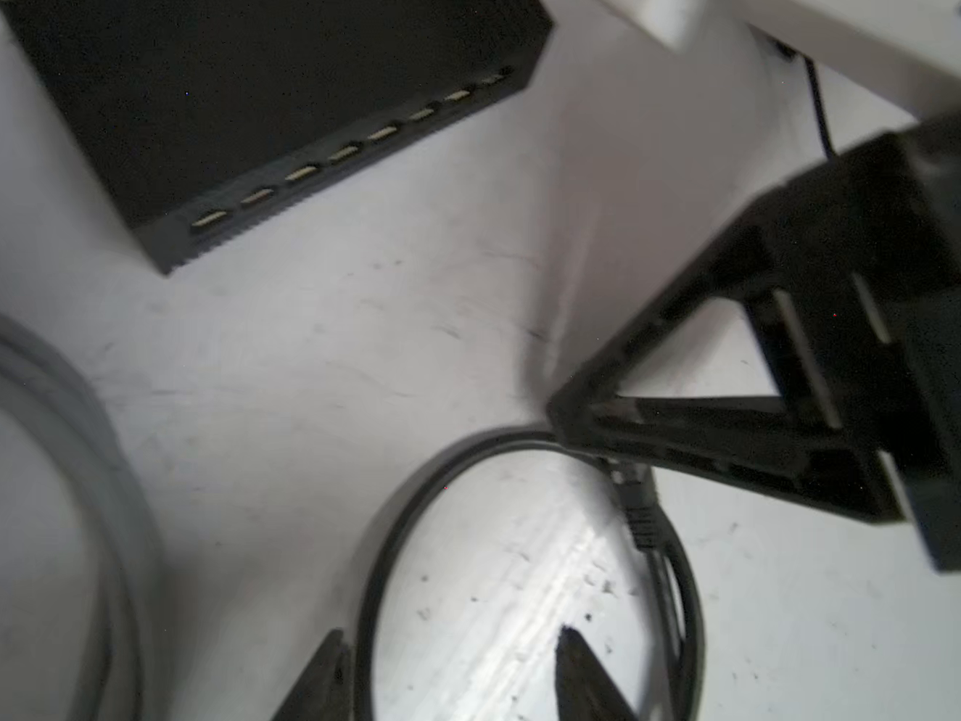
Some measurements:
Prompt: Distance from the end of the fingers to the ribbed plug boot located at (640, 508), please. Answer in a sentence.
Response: The distance separating the ribbed plug boot located at (640, 508) from the fingertips is 0.089 meters.

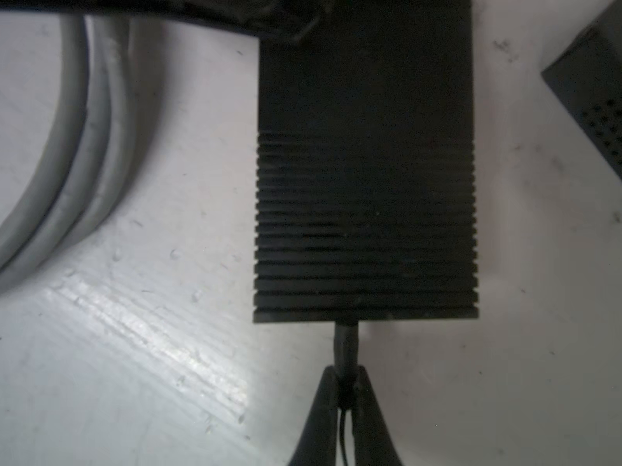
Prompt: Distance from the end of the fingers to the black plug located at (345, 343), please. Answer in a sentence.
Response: The distance separating the black plug located at (345, 343) from the fingertips is 0.021 meters.

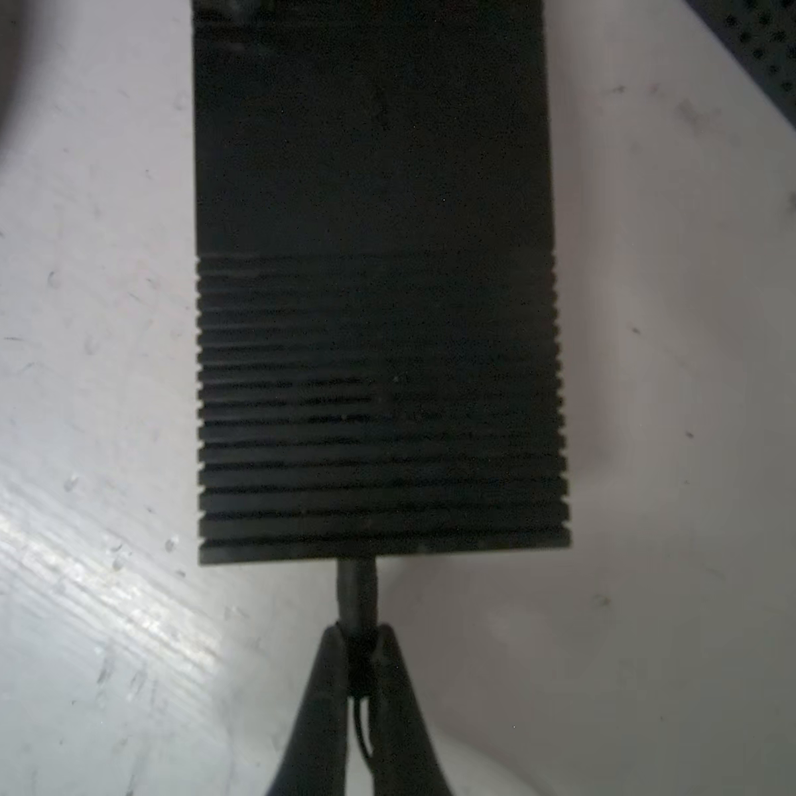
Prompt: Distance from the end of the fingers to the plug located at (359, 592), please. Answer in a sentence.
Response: The distance separating the plug located at (359, 592) from the fingertips is 0.017 meters.

